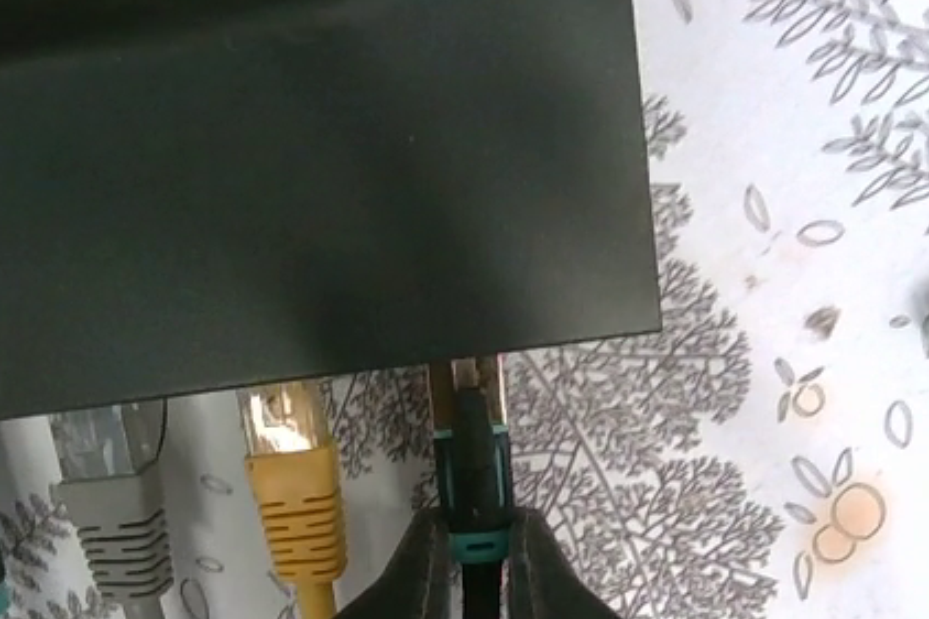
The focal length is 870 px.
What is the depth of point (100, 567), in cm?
13.7
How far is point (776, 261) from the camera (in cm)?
14.9
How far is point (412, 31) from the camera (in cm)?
11.1
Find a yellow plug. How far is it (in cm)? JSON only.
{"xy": [293, 459], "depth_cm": 12.9}
